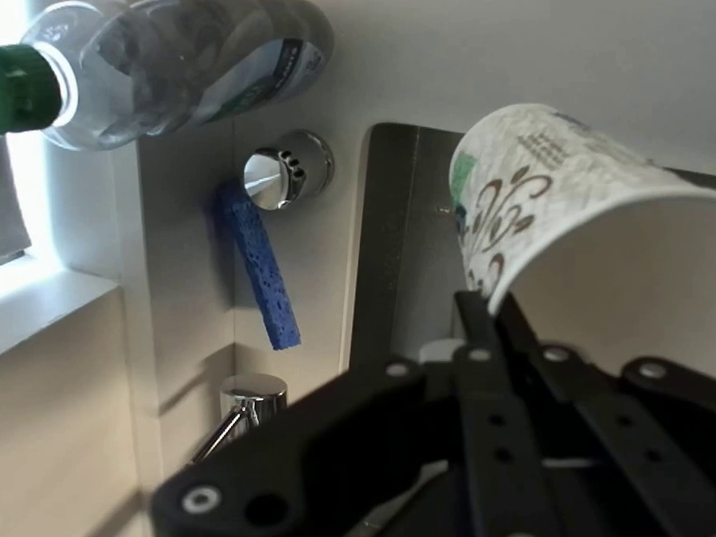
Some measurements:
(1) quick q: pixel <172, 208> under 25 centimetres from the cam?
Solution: No.
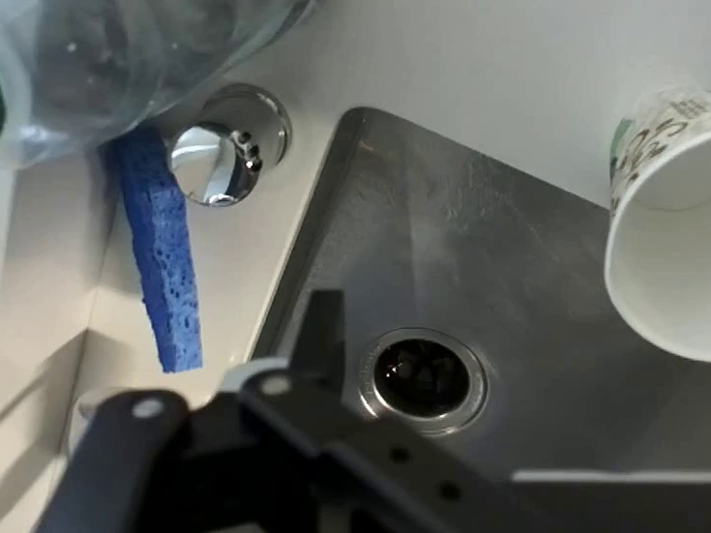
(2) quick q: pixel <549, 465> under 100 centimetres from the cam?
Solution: Yes.
